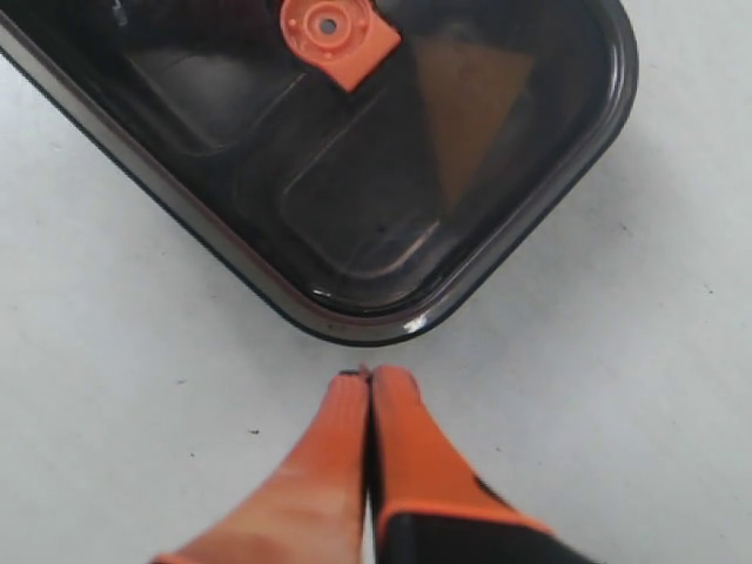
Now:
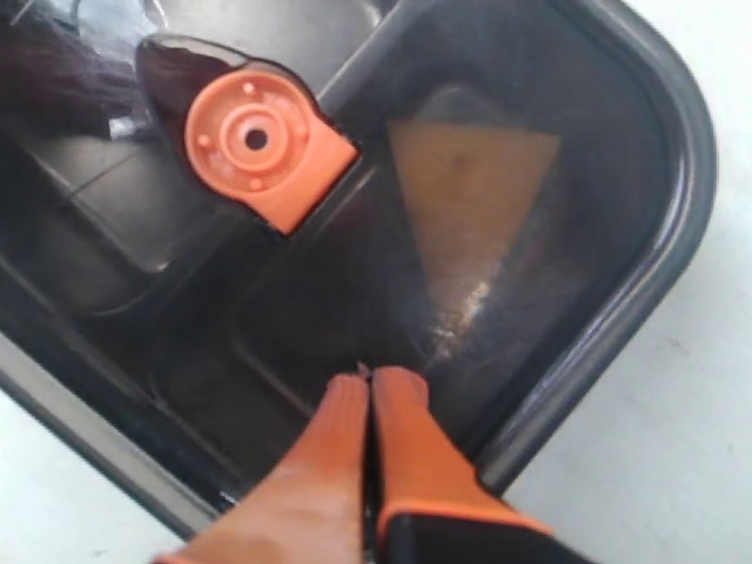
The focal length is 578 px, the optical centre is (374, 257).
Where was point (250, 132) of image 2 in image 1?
[324, 21]
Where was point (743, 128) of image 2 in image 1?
[660, 67]
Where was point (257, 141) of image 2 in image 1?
[329, 28]
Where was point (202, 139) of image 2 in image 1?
[291, 21]
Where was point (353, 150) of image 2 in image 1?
[398, 38]
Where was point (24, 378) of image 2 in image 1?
[160, 185]
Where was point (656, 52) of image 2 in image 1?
out of view
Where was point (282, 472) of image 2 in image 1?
on the gripper
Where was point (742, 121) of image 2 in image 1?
[659, 62]
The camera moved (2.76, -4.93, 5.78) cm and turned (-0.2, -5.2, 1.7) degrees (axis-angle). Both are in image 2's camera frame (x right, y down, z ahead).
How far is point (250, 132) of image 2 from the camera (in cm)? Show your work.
Same point in image 1: (324, 21)
Lens distortion: small
Without the rotation = (324, 21) rotated by (0.2, 5.2, -1.7) degrees = (370, 20)
Disparity in x = 370 - 250 = 120 px
Pixels from centre = 370 - 374 = -4 px
Depth = (focal length * move right - pixels from centre * move ahead) / disparity = (578 * 2.76 - (-4) * 5.78) / 120 = (1595.28 - (-23.12)) / 120 = 1618.4 / 120 = 13.5 cm
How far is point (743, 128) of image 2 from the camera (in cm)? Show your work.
Same point in image 1: (660, 67)
Lens distortion: small
Without the rotation = (660, 67) rotated by (0.2, 5.2, -1.7) degrees = (723, 45)
Disparity in y = 45 - 128 = -83 px
Pixels from centre = 45 - 257 = -212 px
Depth = (focal length * move down - pixels from centre * move ahead) / disparity = (578 * (-4.93) - (-212) * 5.78) / (-83) = (-2849.54 - (-1225.36)) / (-83) = -1624.18 / (-83) = 19.6 cm
